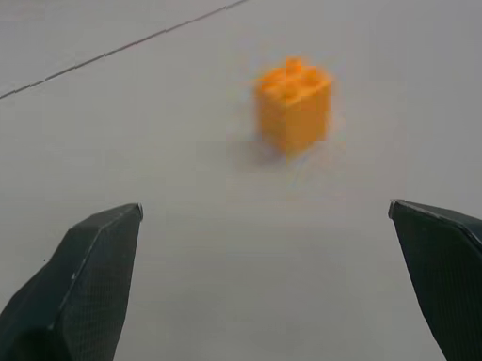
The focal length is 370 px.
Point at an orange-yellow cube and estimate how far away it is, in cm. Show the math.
Pixel: (294, 91)
Edge pixels: (293, 58), (293, 154)
Size in pixels = 154 - 58 = 96 px
Real size ~ 5.2 cm
Distance from the camera = focal length * real size / size in pixels = 370 * 5.2 / 96 = 20.0 cm
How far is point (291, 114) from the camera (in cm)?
18.6
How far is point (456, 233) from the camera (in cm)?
7.2
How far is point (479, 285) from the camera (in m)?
0.065
